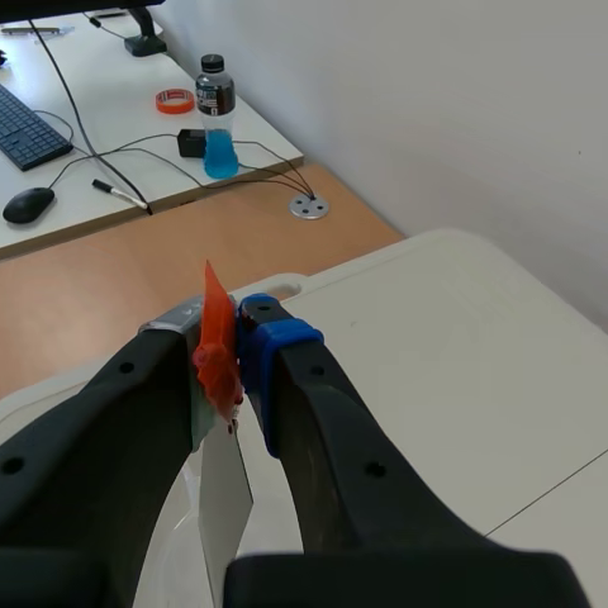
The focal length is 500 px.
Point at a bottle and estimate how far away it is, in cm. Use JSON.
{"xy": [214, 82], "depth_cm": 83.7}
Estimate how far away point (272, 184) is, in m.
0.98
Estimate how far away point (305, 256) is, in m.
0.84
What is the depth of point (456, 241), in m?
0.54
